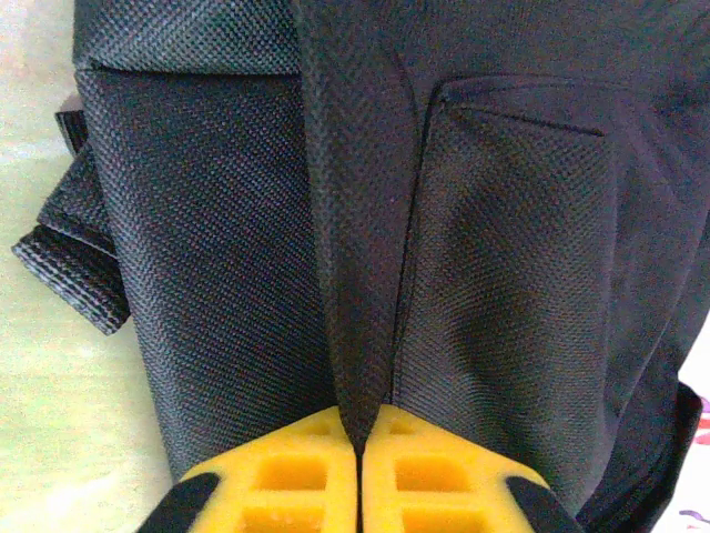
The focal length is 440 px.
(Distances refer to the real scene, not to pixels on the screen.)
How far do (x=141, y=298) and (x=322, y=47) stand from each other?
5.2 cm

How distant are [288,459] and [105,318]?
46mm

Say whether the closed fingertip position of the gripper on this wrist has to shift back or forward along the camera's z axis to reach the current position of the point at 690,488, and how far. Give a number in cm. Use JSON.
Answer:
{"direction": "forward", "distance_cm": 52.5}

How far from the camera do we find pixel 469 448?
0.235ft

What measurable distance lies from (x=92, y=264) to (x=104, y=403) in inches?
1.58

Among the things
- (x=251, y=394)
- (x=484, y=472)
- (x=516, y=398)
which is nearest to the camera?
(x=484, y=472)

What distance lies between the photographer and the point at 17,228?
8.9cm

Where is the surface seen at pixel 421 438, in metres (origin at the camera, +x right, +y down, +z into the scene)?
(0.011, 0.030, 0.075)

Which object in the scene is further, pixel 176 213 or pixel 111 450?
pixel 111 450

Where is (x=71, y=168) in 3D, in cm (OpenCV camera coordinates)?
(-5.2, -1.8, 8.0)

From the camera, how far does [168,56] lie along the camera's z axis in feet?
0.232

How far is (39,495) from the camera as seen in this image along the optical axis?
9.5 centimetres

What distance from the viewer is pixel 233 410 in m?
0.085

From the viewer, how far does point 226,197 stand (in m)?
0.079

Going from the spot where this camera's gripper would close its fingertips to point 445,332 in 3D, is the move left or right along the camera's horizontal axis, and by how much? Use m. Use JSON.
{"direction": "right", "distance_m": 0.021}

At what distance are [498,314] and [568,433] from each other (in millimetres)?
37

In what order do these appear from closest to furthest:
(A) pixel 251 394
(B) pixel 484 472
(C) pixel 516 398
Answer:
(B) pixel 484 472
(A) pixel 251 394
(C) pixel 516 398

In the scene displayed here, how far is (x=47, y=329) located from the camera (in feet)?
0.309

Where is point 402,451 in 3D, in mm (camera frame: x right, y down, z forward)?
(8, 30, 71)

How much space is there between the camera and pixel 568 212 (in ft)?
0.312

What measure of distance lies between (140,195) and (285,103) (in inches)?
1.21

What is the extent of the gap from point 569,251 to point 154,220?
3.39 inches

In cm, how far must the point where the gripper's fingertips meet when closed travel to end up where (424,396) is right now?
1.8

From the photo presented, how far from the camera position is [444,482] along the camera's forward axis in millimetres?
72

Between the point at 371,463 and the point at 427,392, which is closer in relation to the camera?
the point at 371,463

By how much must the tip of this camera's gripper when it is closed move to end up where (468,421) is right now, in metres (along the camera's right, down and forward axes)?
(0.028, 0.010, 0.017)

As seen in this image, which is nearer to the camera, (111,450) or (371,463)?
(371,463)
